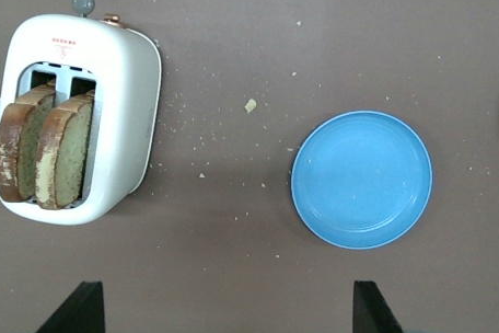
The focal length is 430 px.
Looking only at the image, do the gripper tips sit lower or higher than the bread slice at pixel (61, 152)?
lower
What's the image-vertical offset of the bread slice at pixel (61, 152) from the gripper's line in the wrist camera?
up 0.8 inches
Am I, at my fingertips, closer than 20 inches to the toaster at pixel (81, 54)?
yes
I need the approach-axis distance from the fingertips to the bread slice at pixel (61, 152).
8.9 inches
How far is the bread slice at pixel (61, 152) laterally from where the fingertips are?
left 6.6 inches
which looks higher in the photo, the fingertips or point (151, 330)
the fingertips
